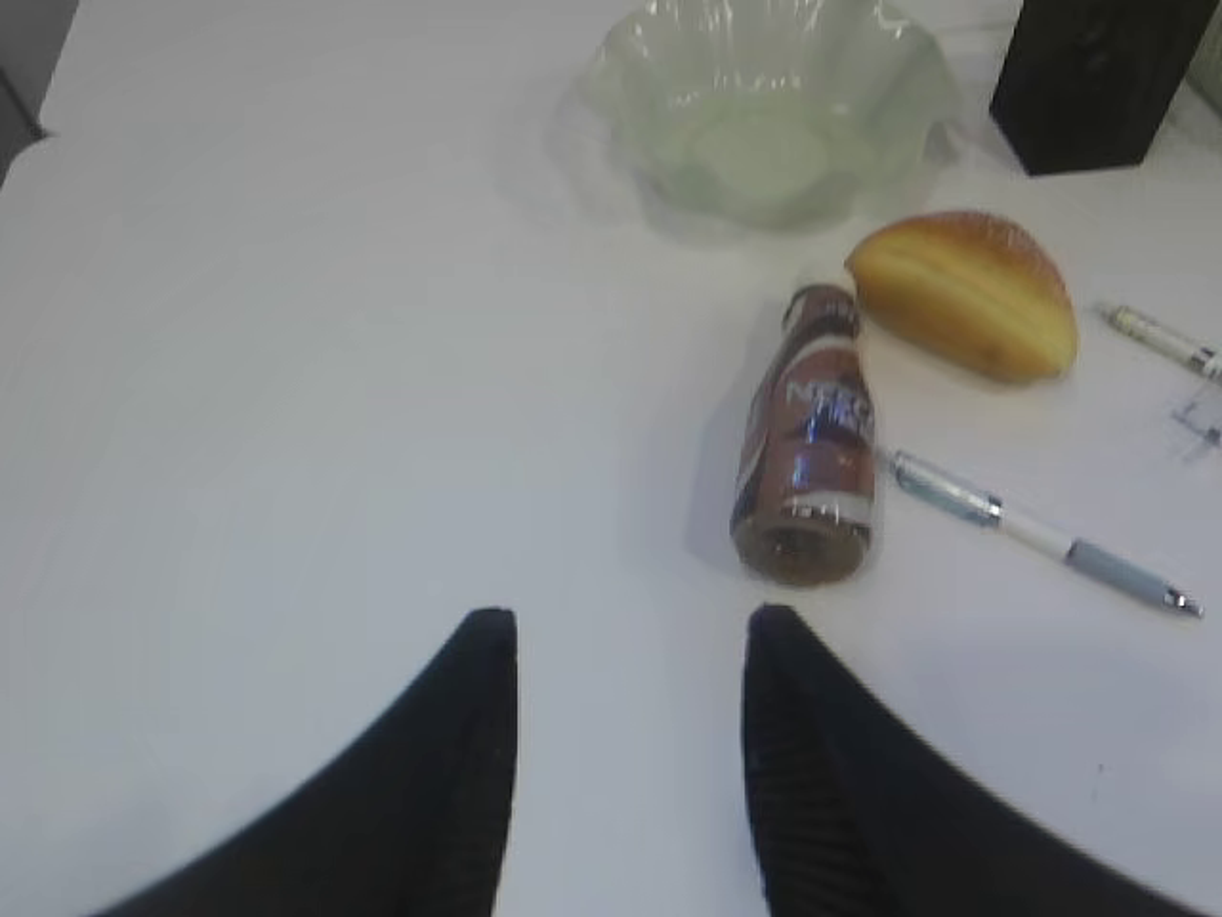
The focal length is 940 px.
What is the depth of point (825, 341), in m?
0.44
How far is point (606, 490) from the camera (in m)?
0.45
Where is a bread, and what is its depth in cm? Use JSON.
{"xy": [961, 281], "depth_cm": 45.0}
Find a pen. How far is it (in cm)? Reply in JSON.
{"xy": [923, 478], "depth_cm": 43.7}
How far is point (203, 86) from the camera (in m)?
0.66
